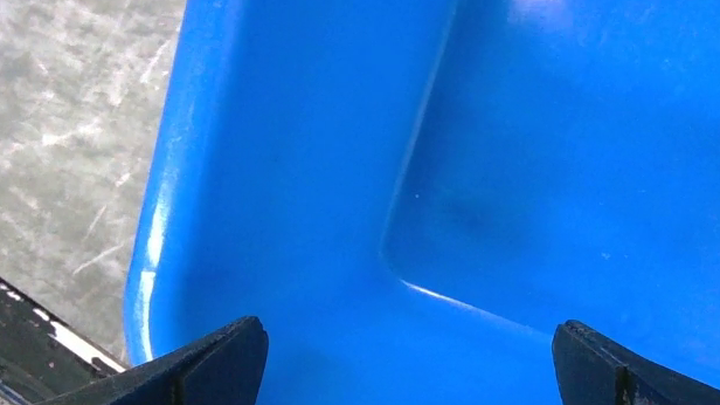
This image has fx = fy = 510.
Question: The gripper needs to line up with the blue bin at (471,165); what side-to-side move does that take? (Unit: centimeters)
Answer: 2.6 cm right

